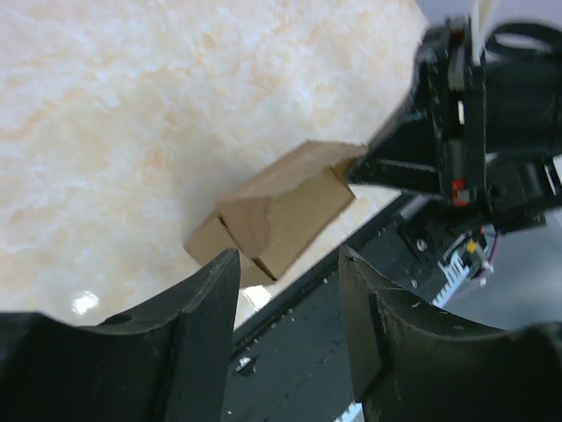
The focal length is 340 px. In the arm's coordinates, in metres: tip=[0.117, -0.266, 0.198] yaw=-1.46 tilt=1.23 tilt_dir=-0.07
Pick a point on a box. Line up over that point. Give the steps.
Box: pixel (262, 232)
Where the gripper would land: (195, 290)
Gap right in the image ≈ 0.009 m
Gap up in the image ≈ 0.023 m
Image right, in the arm's axes = (cos(yaw), sin(yaw)) = (cos(-1.46), sin(-1.46)) = (0.111, -0.994)
Image up, in the arm's axes = (-sin(yaw), cos(yaw)) = (0.994, 0.111)
Move = gap right × image right + gap up × image up = 0.009 × (0.111, -0.994) + 0.023 × (0.994, 0.111) = (0.024, -0.006) m
Target = tip + move = (0.117, -0.266) + (0.024, -0.006) = (0.141, -0.272) m
Distance to move = √(0.024² + (-0.006)²) = 0.025 m
Already lined up (within 0.02 m)? 0.025 ≥ 0.02, so no
